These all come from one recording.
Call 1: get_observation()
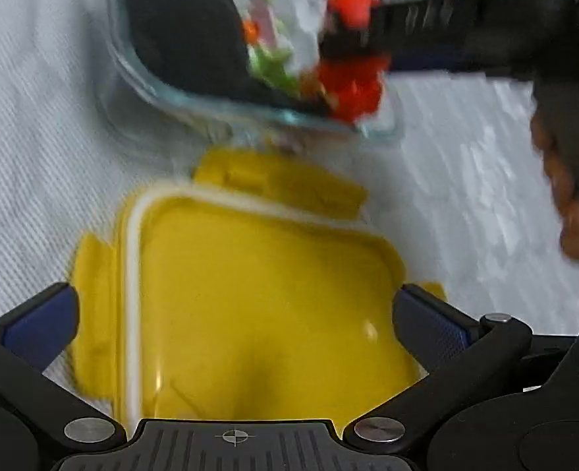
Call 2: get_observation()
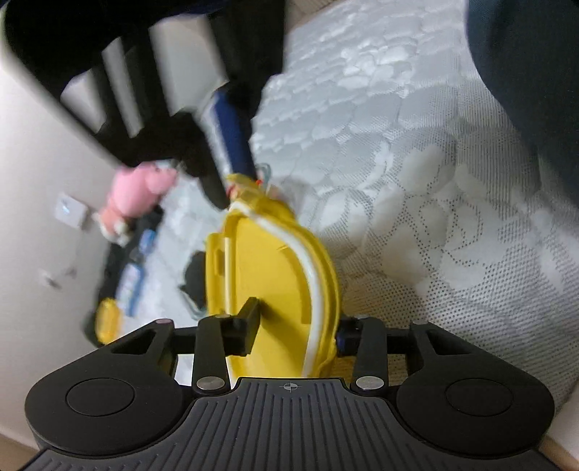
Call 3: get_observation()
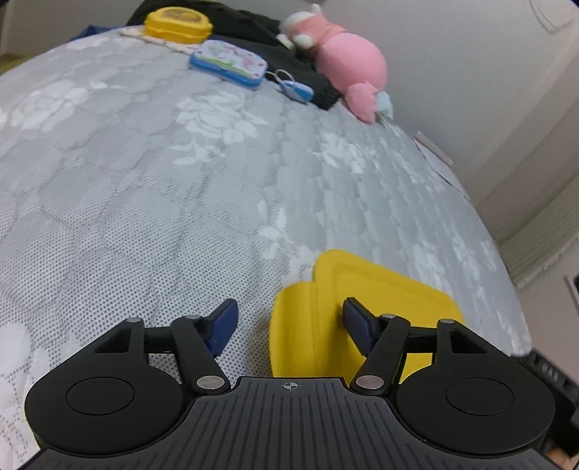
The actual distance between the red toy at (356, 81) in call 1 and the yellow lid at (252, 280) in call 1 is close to 4.5 inches.
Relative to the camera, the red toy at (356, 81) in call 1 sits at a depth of 9.7 inches.
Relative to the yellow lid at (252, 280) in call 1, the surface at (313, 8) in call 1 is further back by 6.1 inches.
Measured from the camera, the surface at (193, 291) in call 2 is 11.6 inches away.
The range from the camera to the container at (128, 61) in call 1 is 7.1 inches.
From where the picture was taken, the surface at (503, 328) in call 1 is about 3.8 inches away.
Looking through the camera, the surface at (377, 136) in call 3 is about 28.0 inches away.
